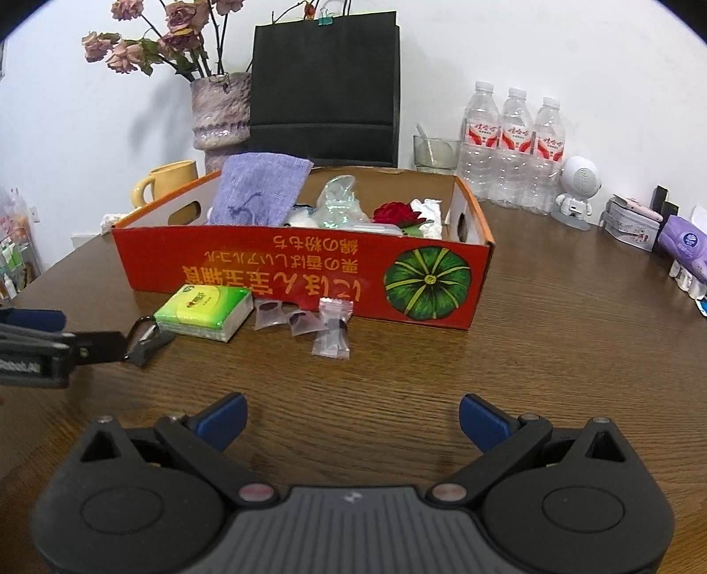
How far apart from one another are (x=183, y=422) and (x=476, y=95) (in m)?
0.613

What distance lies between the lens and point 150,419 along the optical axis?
0.549 feet

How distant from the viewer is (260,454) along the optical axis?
15.7cm

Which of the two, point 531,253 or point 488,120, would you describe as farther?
point 488,120

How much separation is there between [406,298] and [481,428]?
13.2 cm

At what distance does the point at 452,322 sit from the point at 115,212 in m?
1.067

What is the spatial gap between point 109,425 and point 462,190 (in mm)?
368

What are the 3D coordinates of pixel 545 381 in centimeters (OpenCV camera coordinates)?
(13.2, 4.4, 19.8)

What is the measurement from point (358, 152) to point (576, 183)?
1.281 feet

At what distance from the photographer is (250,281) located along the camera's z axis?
24.7cm

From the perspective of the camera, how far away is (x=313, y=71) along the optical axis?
42.0cm

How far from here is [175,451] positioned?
0.220ft

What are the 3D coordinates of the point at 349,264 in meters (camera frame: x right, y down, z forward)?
(-0.003, -0.037, 0.222)

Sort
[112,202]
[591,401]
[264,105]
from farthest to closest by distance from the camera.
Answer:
[112,202] → [264,105] → [591,401]

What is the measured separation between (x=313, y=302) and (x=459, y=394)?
127 mm

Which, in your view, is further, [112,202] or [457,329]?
[112,202]

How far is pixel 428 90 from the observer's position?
0.488 meters

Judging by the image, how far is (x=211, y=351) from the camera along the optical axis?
217mm

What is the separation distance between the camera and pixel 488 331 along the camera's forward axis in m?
0.241

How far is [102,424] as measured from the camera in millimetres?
68

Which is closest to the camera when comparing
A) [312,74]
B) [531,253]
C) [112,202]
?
[531,253]

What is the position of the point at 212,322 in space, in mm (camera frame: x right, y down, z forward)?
(-98, 3, 212)

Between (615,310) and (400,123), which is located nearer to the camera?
(615,310)
